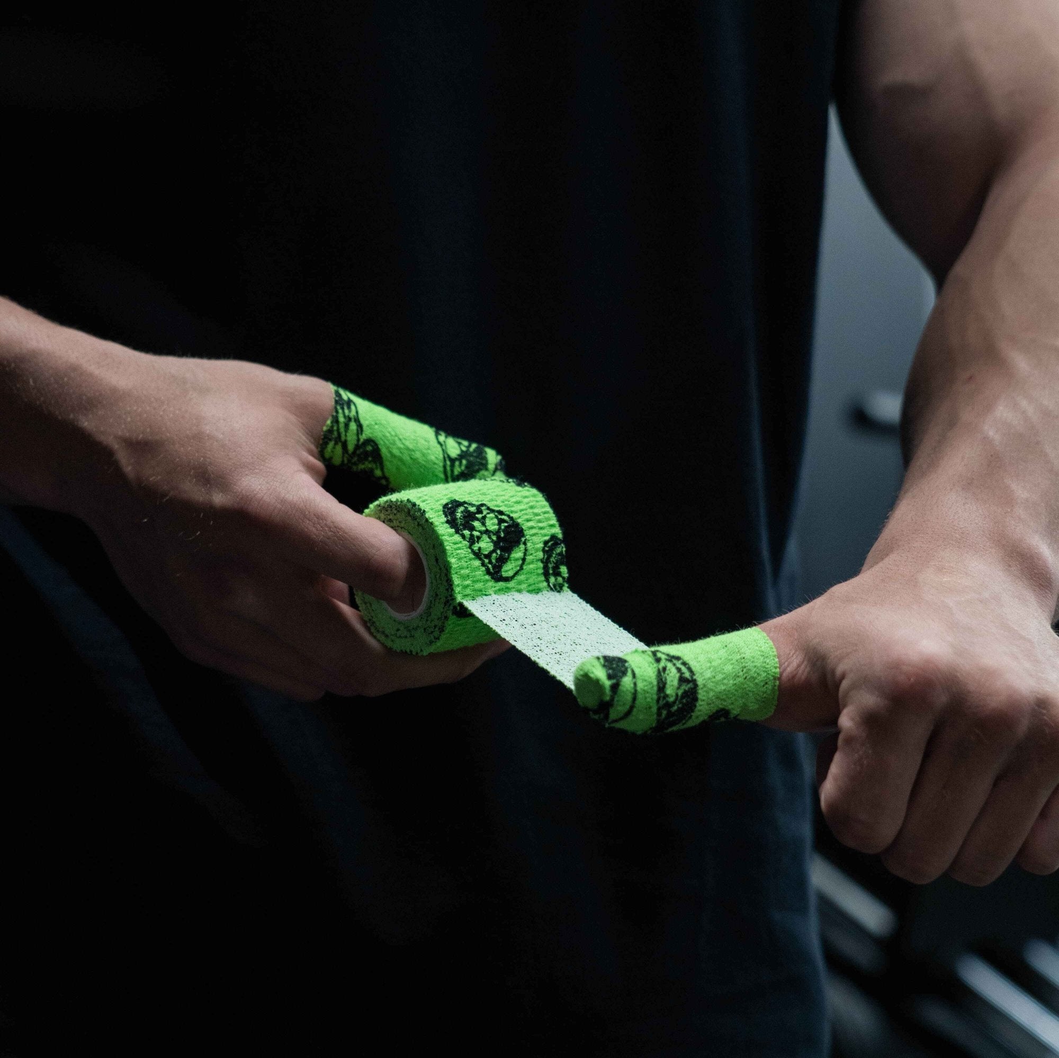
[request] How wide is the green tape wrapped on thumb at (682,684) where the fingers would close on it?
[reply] It's about 0.025 metres across.
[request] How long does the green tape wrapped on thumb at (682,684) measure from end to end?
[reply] Around 0.060 metres long.
